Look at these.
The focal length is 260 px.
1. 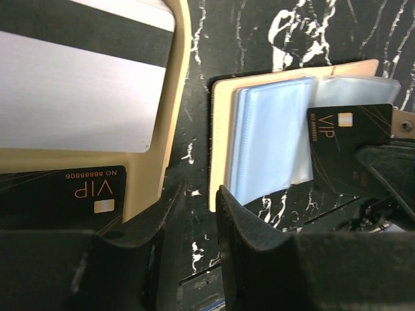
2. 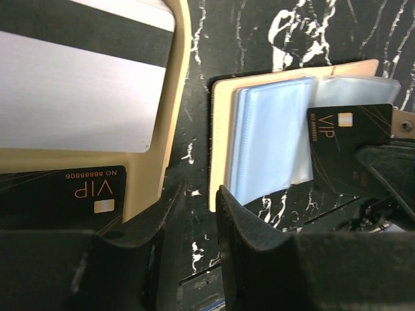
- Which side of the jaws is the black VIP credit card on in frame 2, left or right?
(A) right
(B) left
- A
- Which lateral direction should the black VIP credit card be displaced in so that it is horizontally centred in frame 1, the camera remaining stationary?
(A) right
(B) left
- B
